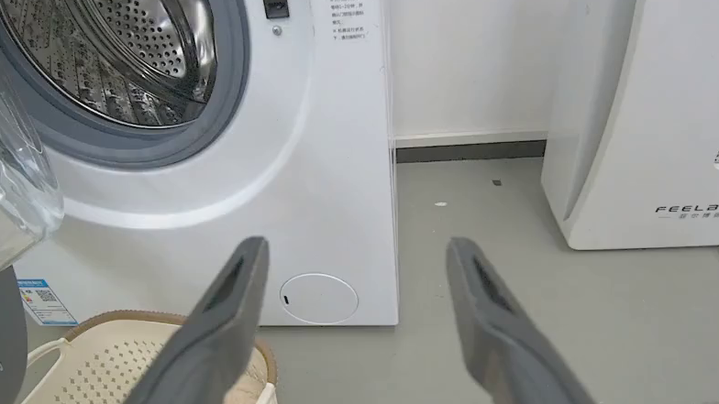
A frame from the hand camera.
> Give me the depth of the surface at x=599, y=162. No need to be exact. Answer in a sentence.
The camera is 68 cm from the surface at x=599, y=162.
> Depth to the surface at x=348, y=238, please. No need to be exact. Tell me briefly.
About 58 cm.
> Estimate the true distance between the surface at x=336, y=87 and the surface at x=599, y=162. No need to be exact. Answer in a sentence.
I'd say 44 cm.
> Tell me the distance from the viewpoint to the surface at x=119, y=220. No need to be exact. Answer in a sentence.
I'd say 59 cm.
> Report the depth value at the surface at x=116, y=282. No need to be exact. Tell me briefly.
66 cm.
> The surface at x=366, y=319 further away than the surface at x=336, y=87?
Yes.
> distance from camera to the surface at x=577, y=316? No need to be exact. Tell me briefly.
About 70 cm from the camera.
